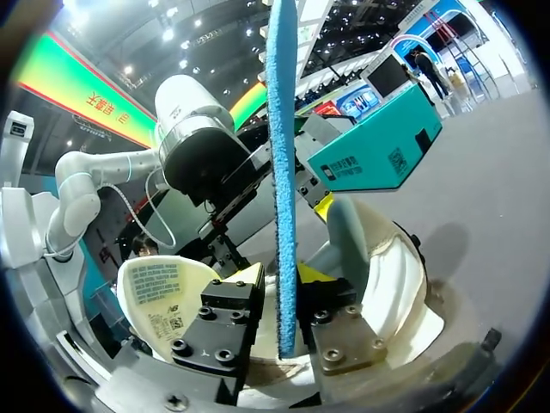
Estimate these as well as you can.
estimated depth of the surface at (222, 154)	6 inches
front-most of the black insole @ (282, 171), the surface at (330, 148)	the black insole @ (282, 171)
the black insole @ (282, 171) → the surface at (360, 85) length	333 inches
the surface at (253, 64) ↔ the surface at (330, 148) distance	267 inches
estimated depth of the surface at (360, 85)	241 inches
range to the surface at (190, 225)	95 inches
